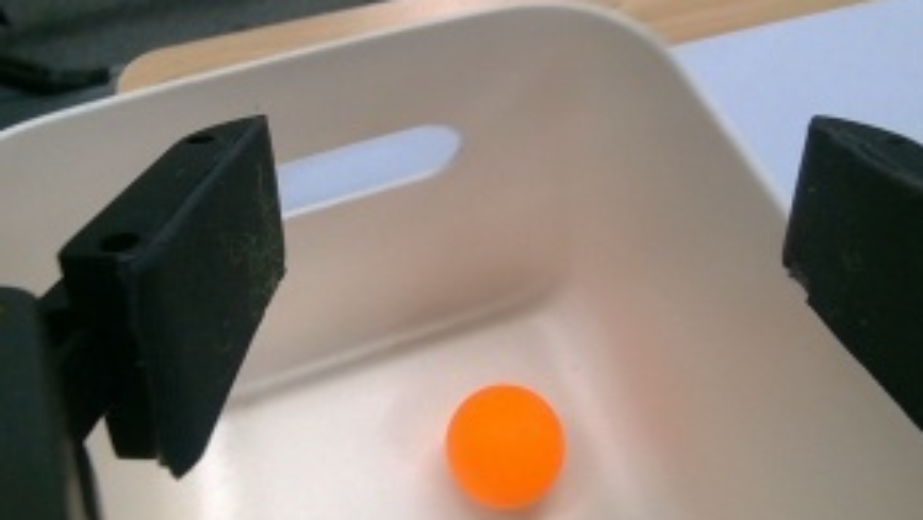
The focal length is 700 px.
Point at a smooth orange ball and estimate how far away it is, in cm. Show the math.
Location: (503, 435)
Edges: (506, 387), (506, 508)
Span in the image = 508 - 387 = 121 px
Actual span: about 4.1 cm
Distance from the camera = focal length * actual span / span in the image = 700 * 4.1 / 121 = 23.7 cm
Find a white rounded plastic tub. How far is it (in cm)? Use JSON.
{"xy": [544, 253], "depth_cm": 26.6}
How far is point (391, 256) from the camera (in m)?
0.243
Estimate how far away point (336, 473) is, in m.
0.256
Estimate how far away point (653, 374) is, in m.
0.238
